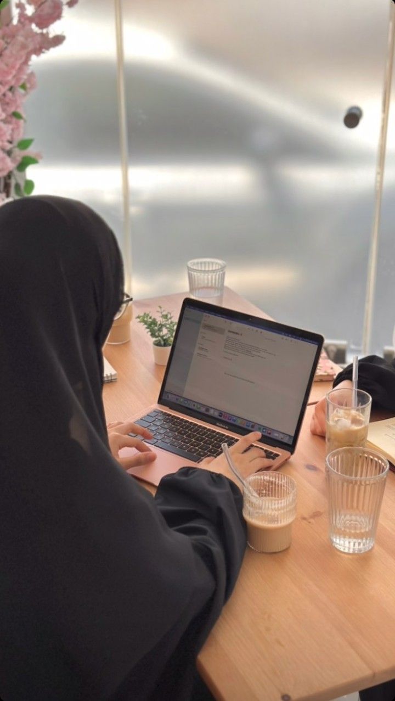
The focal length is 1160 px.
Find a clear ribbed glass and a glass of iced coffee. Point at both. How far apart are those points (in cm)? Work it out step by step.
Clear ribbed glass: pixel (354, 496), depth ≈ 155.8 cm
Glass of iced coffee: pixel (270, 511), depth ≈ 155.6 cm
Offset in the image plane ≈ 11.5 cm
Depth offset = 155.8 − 155.6 = 0.2 cm
Distance = √(offset in the image plane² + depth offset²) = √(11.5² + 0.2²) = 11.5 cm
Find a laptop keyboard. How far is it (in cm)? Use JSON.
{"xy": [186, 436], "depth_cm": 180.8}
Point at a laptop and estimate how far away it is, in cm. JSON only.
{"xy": [228, 387], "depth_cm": 181.4}
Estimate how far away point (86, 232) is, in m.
1.42
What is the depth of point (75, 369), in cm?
139.3
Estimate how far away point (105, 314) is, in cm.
145.9
